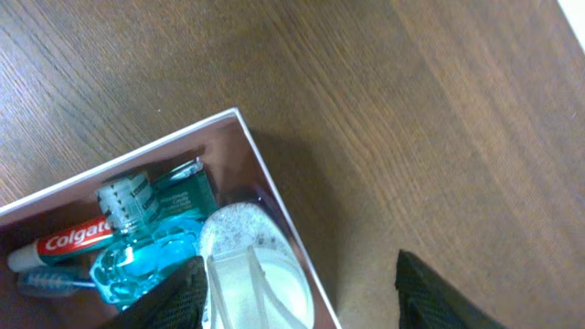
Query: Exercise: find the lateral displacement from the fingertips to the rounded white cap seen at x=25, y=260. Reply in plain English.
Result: For the fingers to line up with the rounded white cap seen at x=25, y=260, the hand should shift 183 millimeters left.
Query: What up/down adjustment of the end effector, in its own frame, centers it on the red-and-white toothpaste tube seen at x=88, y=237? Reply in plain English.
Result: The up/down move of the end effector in its own frame that lines it up with the red-and-white toothpaste tube seen at x=88, y=237 is 61 millimeters down.
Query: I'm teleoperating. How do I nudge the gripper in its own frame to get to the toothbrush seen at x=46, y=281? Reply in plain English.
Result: The displacement from the fingertips to the toothbrush seen at x=46, y=281 in the end-effector frame is 170 millimeters left, 88 millimeters down and 78 millimeters forward.
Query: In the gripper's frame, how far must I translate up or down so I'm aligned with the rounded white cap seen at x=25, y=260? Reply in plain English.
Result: For the arm to point straight at the rounded white cap seen at x=25, y=260, its up/down shift in the end effector's frame is 74 millimeters down.
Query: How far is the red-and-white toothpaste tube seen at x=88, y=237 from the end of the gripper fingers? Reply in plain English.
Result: Measured at the fingertips, my distance to the red-and-white toothpaste tube seen at x=88, y=237 is 180 millimeters.
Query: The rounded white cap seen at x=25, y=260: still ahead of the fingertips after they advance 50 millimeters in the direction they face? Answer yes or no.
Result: Yes.
